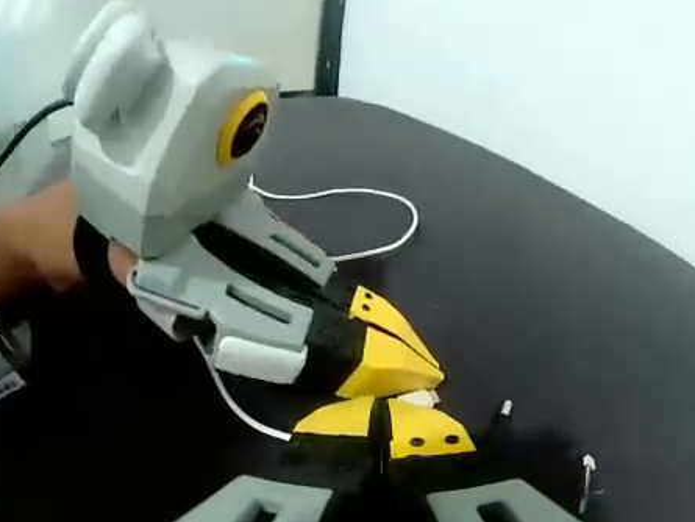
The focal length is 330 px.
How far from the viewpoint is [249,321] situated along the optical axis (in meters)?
0.108

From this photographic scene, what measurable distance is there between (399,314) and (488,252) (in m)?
0.126

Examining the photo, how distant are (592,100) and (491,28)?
0.679 ft

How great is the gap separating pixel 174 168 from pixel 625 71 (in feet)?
1.568

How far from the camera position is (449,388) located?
0.473ft

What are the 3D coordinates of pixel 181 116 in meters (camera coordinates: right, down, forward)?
(-0.042, -0.035, 0.069)

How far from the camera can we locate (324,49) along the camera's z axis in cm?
74.8

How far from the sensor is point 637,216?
1.004 feet

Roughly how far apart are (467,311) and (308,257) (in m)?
0.101

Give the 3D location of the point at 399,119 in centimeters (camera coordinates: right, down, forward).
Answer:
(9.4, -27.0, 58.5)

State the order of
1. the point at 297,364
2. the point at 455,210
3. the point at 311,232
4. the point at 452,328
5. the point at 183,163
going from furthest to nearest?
the point at 455,210 → the point at 311,232 → the point at 452,328 → the point at 297,364 → the point at 183,163

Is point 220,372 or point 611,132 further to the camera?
point 611,132

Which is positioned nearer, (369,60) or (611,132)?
(611,132)

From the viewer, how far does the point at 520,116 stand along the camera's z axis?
1.375 feet

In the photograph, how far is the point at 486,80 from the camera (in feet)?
1.463

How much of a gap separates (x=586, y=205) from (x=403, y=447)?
42.0 centimetres

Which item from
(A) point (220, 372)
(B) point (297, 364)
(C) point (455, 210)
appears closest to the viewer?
(B) point (297, 364)

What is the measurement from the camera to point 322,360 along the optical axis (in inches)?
4.57

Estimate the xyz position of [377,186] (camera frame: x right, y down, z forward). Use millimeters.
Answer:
(29, -74, 321)

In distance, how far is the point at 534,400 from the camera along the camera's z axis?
13.4 cm

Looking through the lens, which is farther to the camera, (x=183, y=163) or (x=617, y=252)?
(x=617, y=252)

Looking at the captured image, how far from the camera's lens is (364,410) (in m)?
0.097

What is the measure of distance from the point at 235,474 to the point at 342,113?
613 mm
